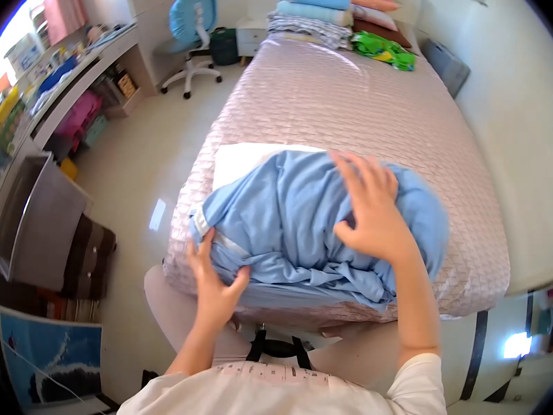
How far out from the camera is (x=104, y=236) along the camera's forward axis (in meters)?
0.759

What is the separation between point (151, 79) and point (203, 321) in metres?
1.833

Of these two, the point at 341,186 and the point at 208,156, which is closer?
the point at 341,186

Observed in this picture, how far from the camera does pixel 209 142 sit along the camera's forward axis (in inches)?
21.97

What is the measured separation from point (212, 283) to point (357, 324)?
1.695 ft

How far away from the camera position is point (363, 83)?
2.367 ft

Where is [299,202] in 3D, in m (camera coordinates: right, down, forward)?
(0.032, -0.008, 0.301)

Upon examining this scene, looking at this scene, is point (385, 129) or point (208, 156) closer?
point (208, 156)

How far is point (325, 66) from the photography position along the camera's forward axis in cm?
77.2

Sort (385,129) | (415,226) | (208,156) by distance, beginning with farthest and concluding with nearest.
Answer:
1. (385,129)
2. (208,156)
3. (415,226)

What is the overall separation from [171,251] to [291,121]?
0.491 m

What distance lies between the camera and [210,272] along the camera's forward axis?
30.4cm

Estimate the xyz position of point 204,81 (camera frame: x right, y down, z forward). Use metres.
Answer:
(-0.591, -1.030, 1.451)

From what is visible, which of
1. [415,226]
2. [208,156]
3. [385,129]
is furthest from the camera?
[385,129]

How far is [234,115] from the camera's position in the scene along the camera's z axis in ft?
1.986

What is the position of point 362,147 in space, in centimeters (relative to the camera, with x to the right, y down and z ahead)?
(25.2, -17.7, 57.4)

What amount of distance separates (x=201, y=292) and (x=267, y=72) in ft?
2.645

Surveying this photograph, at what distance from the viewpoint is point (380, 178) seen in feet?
0.938

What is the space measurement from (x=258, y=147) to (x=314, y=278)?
0.356m

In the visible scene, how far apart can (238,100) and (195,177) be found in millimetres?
319

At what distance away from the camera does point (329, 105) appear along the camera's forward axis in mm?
644

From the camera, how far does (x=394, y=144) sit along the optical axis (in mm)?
593
